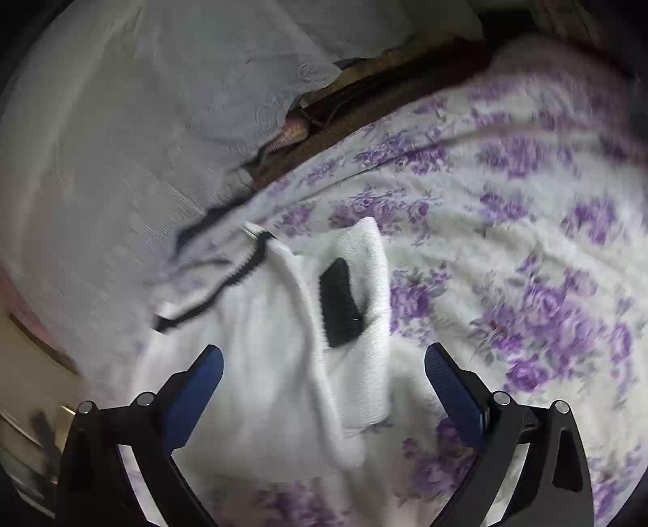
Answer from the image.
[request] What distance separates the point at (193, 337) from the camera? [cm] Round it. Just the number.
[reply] 28
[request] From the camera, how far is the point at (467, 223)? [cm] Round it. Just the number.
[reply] 15
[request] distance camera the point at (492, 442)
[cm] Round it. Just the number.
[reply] 5
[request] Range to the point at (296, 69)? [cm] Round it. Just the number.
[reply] 36
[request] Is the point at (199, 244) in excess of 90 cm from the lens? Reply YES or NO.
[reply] NO
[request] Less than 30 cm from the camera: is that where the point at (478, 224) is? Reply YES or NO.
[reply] YES
